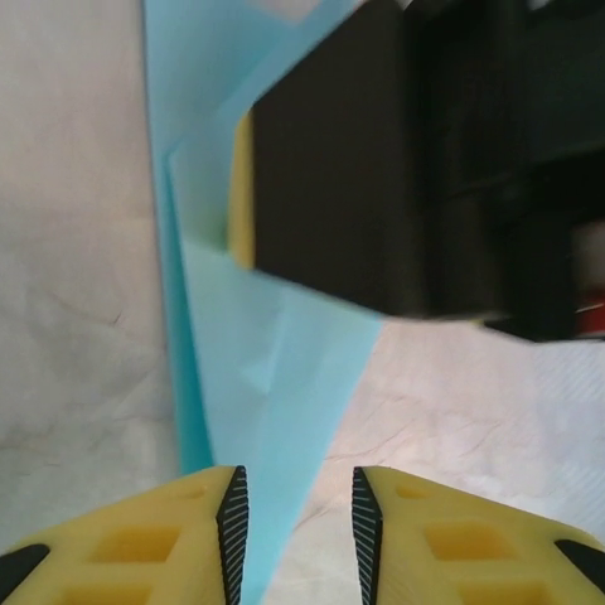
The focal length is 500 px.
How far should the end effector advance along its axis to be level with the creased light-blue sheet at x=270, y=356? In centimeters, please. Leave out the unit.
5.9
